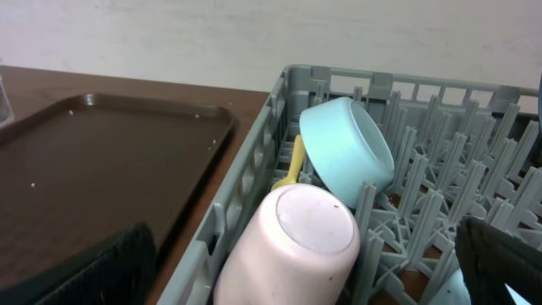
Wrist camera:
**Question:** How far away from the fingertips is the yellow spoon located at (296,166)? [centimeters] Just the number.
**Answer:** 23.3

